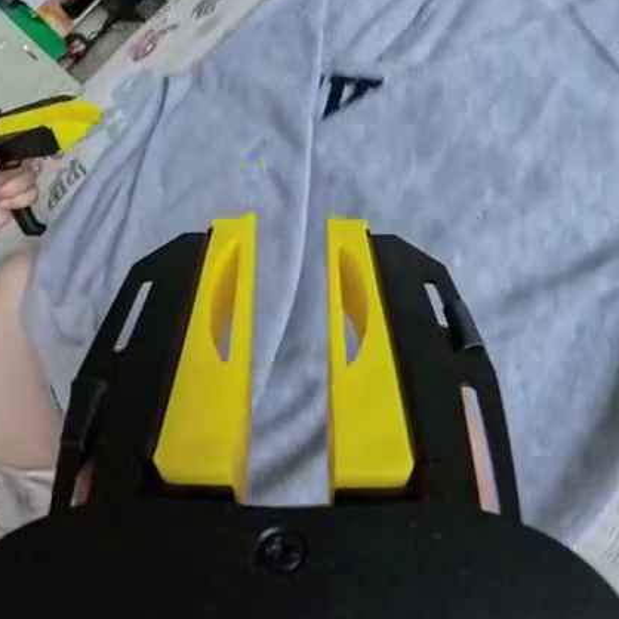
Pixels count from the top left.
Of point (162, 228) and point (535, 171), which one is farther from the camera?
Answer:
point (162, 228)
Estimate depth: point (553, 295). Answer in m.
Answer:
0.255
What's farther from the viewpoint: point (615, 267) or point (253, 157)?
Answer:
point (253, 157)
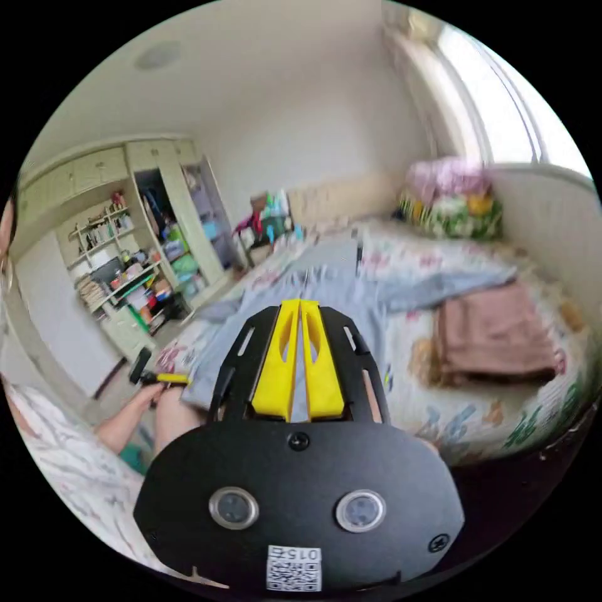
Of point (221, 242) and point (348, 377), which one is farther from the camera?
Answer:
point (221, 242)
Estimate depth: point (253, 221). Answer in m.
Answer:
2.556
What's farther from the viewpoint: point (262, 188) or point (333, 184)?
Answer:
point (262, 188)
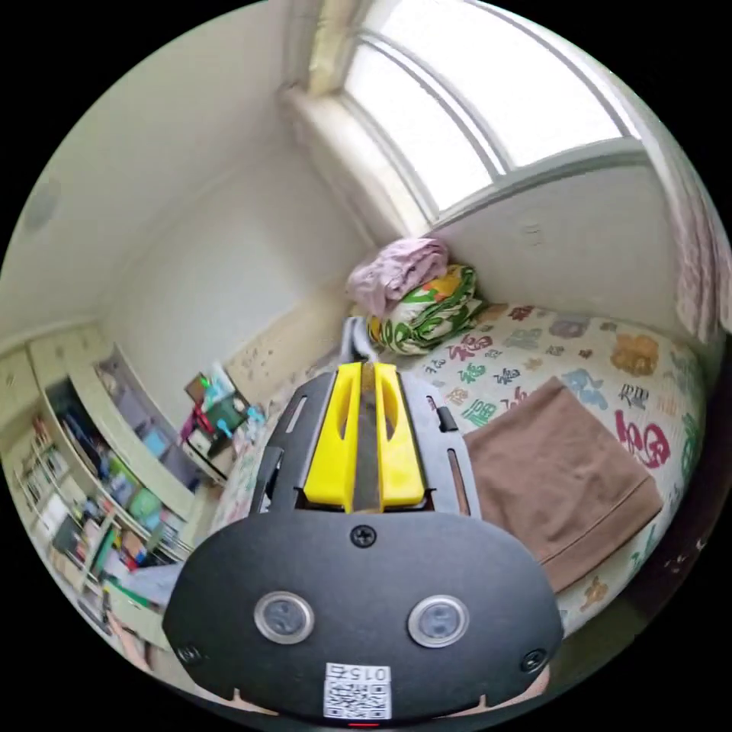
Of point (540, 409) and point (553, 339), which one is farther from the camera?
Answer:
point (553, 339)
Estimate depth: point (289, 363). Answer in m.
Answer:
2.417
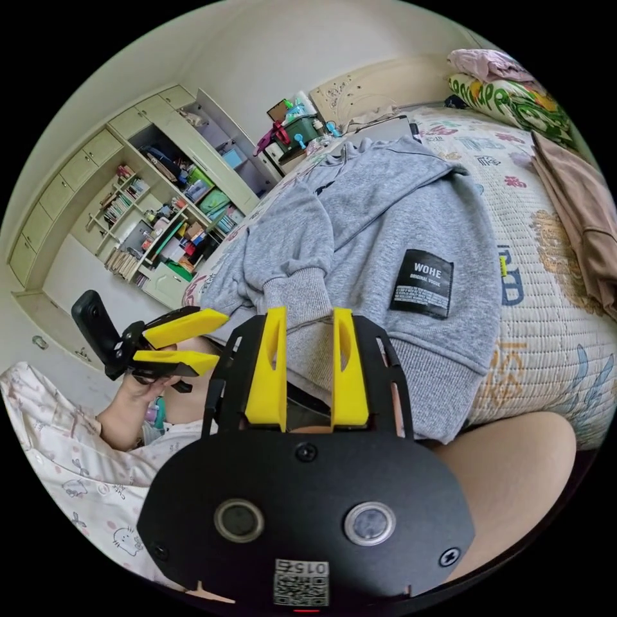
Of point (280, 294) and point (213, 187), which one is farther from the camera?
Answer:
point (213, 187)
Estimate depth: point (248, 407). Answer in m.
Answer:
0.064
